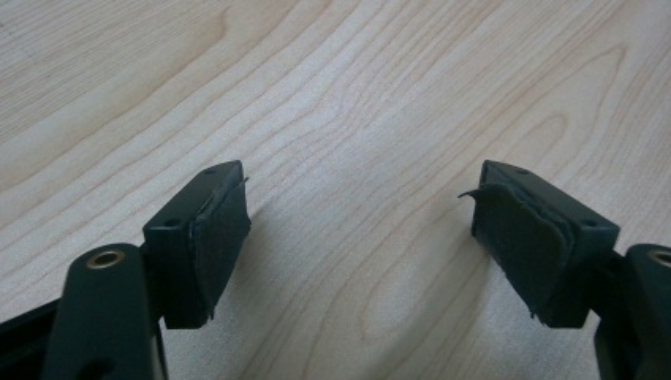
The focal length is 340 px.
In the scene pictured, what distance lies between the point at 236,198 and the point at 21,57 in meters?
0.129

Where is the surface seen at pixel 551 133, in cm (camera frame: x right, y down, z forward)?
(7.8, -2.1, 12.4)

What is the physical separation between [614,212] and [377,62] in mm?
98

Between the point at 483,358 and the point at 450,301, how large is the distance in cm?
1.6

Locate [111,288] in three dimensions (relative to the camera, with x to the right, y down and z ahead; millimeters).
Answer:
(-36, 16, 55)

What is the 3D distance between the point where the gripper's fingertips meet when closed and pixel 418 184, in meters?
0.018

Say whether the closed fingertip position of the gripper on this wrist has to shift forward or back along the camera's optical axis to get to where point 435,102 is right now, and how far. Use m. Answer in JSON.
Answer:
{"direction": "forward", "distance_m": 0.018}

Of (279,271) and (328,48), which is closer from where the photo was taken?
(279,271)

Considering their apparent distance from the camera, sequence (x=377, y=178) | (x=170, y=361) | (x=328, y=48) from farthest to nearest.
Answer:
(x=328, y=48) > (x=377, y=178) > (x=170, y=361)

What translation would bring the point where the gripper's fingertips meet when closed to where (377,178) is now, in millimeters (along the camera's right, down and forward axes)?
(4, -6, 4)

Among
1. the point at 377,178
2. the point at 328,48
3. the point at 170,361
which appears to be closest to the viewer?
the point at 170,361

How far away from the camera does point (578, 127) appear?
0.125 m

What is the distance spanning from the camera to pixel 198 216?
6.6 cm

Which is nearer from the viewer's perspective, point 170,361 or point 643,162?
point 170,361

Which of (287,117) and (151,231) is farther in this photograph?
(287,117)

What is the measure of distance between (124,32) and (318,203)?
0.117m

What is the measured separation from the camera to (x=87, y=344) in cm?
4.7

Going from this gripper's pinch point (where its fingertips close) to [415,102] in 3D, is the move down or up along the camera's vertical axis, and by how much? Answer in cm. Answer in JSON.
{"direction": "up", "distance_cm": 3.5}

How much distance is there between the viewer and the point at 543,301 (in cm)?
6.9

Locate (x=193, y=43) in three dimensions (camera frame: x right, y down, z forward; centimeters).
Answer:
(-5.9, -6.1, 14.3)

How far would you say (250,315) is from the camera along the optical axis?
9.6cm

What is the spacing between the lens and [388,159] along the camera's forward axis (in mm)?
119

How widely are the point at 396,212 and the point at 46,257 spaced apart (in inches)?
4.24

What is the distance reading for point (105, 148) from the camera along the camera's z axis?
0.120m

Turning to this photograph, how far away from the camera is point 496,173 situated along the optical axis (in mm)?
85

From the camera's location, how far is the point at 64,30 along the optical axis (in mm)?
146

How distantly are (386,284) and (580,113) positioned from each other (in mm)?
99
